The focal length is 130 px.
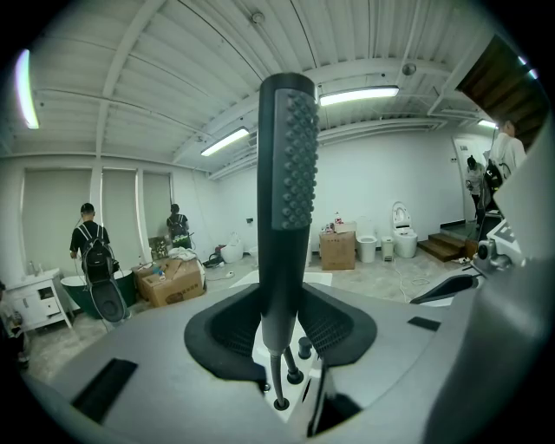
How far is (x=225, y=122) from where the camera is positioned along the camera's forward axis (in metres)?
2.514

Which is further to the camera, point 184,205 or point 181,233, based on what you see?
point 184,205

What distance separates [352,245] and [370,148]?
299.8 centimetres

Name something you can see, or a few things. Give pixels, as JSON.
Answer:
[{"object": "thin black hose", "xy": [274, 381]}, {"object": "small round socket", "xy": [280, 404]}]

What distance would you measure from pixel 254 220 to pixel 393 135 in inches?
220.93

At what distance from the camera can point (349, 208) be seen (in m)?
3.642

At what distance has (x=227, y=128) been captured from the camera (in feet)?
9.912

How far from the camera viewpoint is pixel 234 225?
545.5cm

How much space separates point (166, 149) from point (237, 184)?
9.464 feet

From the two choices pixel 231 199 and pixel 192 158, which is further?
pixel 231 199

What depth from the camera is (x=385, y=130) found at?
281.8cm

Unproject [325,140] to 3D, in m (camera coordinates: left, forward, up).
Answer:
(-1.361, 3.631, 2.403)

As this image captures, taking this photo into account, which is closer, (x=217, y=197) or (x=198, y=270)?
(x=198, y=270)

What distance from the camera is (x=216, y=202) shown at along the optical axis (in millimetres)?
5461

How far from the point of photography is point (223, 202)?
5.640m

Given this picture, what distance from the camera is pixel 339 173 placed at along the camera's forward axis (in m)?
3.685

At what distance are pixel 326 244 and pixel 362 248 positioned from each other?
3.174 ft

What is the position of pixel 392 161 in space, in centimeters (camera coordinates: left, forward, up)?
(-325.7, 301.8, 166.5)
